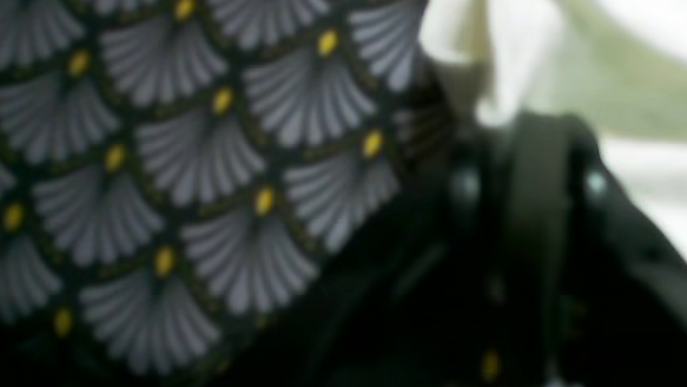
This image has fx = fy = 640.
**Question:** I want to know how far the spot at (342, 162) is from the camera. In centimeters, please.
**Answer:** It's about 15.3 centimeters away.

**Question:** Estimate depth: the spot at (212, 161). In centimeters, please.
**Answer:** The camera is 16.3 centimeters from the spot at (212, 161).

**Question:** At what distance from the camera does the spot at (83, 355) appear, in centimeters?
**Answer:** Approximately 16.6 centimeters.

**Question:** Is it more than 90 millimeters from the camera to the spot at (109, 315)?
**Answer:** yes

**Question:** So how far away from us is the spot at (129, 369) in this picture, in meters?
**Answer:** Roughly 0.161 meters.

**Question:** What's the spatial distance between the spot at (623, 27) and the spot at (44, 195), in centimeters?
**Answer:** Close to 14.1 centimeters.

